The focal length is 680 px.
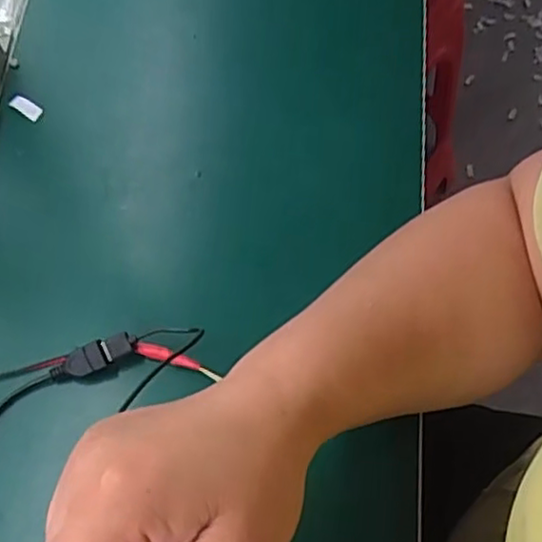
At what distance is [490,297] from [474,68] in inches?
45.13

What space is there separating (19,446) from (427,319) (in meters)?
0.234

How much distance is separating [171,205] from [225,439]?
24.3 cm

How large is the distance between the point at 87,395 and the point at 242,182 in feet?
0.585

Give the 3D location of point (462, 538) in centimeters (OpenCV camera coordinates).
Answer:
(13.1, 18.3, 44.5)

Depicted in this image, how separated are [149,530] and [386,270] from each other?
6.84 inches

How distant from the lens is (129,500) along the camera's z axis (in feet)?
0.702

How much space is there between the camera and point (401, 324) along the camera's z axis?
30.2 centimetres

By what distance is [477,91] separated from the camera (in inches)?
52.93

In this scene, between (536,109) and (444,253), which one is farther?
(536,109)

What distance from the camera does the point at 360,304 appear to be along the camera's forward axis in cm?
30.6

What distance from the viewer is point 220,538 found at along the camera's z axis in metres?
0.217

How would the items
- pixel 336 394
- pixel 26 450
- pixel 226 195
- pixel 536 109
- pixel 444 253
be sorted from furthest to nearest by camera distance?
1. pixel 536 109
2. pixel 226 195
3. pixel 26 450
4. pixel 444 253
5. pixel 336 394

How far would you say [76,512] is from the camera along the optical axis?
0.708ft

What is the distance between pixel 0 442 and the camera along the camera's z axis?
1.207 feet

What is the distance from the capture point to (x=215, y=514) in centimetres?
21.9

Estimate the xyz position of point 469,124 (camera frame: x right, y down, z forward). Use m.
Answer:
(0.364, -0.264, 1.309)

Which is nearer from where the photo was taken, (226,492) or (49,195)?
(226,492)

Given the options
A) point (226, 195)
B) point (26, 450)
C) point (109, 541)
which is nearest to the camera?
point (109, 541)

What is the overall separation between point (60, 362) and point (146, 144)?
16.3 centimetres

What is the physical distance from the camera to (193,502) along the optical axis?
21.8 cm

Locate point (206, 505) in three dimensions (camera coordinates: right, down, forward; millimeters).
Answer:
(-22, 79, 219)
